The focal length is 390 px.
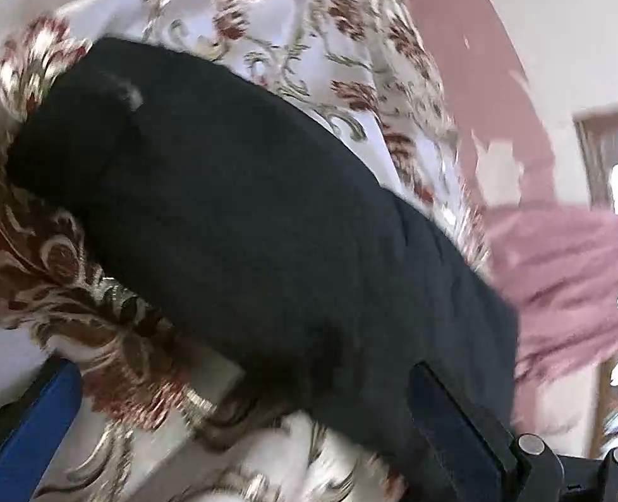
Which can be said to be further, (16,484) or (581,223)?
(581,223)

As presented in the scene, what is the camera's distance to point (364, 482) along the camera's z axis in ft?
0.645

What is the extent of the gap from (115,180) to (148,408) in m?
0.074

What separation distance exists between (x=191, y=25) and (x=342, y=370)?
26.5 centimetres

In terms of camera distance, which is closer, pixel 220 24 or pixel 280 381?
pixel 280 381

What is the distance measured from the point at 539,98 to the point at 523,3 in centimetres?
32.3

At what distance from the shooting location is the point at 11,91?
0.373ft

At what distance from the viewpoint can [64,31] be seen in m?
0.142

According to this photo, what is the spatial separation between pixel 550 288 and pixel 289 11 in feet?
3.916

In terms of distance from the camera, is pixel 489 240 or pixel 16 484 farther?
pixel 489 240

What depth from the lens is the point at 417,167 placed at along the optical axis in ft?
1.581

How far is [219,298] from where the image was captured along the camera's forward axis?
4.96 inches

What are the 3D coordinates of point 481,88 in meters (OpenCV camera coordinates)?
(0.585, -0.521, 1.118)

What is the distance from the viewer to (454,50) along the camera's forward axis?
3.650 ft

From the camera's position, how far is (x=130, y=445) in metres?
0.100

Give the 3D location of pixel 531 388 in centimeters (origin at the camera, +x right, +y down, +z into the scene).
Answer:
(91.7, 53.5, 132.3)

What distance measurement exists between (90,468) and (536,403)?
67.21 inches

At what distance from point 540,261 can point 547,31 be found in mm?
757

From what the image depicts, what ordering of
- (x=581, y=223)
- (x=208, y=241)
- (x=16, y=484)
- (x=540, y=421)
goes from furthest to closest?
(x=540, y=421) > (x=581, y=223) > (x=208, y=241) > (x=16, y=484)

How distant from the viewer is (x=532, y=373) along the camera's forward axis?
1230mm

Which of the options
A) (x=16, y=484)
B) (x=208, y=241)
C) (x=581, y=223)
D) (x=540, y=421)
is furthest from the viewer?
(x=540, y=421)

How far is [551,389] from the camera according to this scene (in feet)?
4.244

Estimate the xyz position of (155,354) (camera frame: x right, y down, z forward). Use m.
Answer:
(-0.050, 0.035, 0.119)
